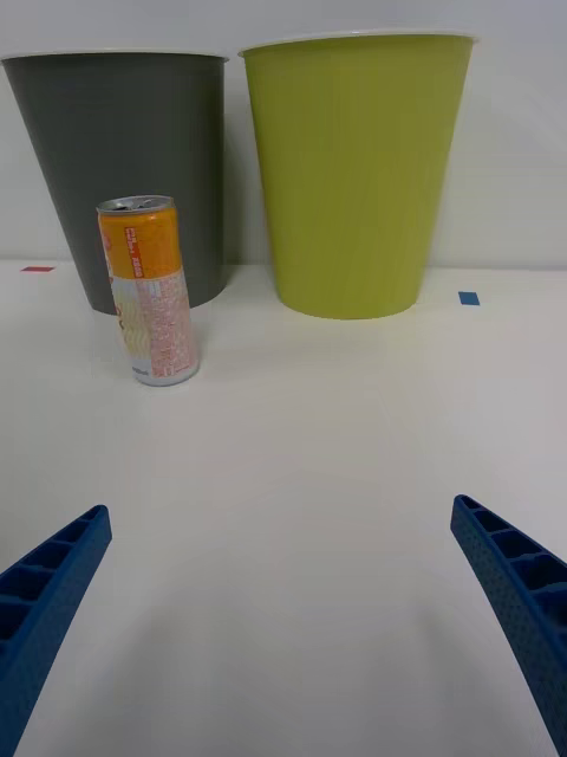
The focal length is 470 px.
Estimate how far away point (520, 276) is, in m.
0.556
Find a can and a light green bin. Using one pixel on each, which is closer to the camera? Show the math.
Can: pixel (141, 245), depth ≈ 30.4 cm
Light green bin: pixel (353, 159), depth ≈ 37.9 cm
Comparison: 30.4 < 37.9
Closer to the camera: can
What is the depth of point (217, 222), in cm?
49.7
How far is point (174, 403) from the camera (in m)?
0.345
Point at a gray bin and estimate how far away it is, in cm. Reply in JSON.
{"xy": [89, 130], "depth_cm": 38.5}
